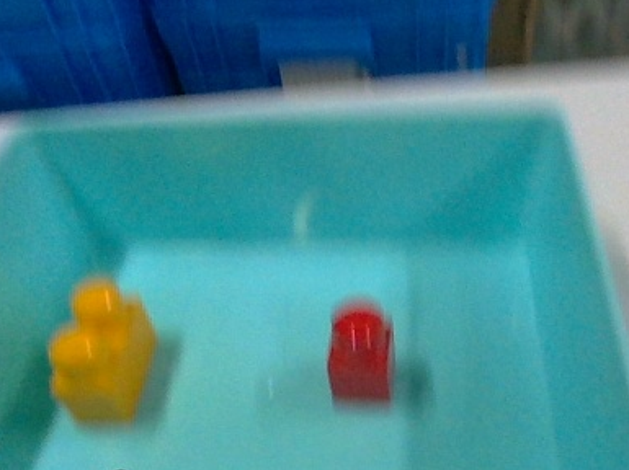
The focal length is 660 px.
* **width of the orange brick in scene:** 2.0 in.
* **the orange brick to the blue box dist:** 9.2 in.
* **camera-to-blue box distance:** 10.6 in.
